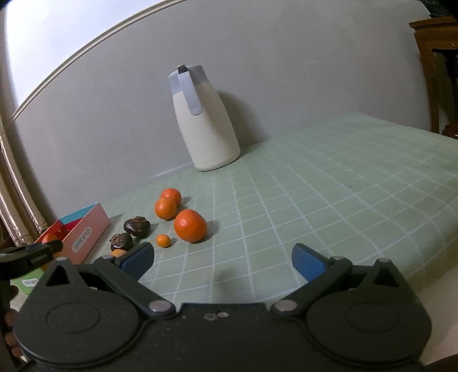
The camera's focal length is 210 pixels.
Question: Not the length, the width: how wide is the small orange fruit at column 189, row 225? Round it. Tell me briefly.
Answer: 4 cm, roughly.

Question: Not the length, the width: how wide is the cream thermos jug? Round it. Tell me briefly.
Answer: 13 cm, roughly.

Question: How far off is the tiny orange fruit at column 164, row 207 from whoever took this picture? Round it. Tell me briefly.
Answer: Around 36 cm.

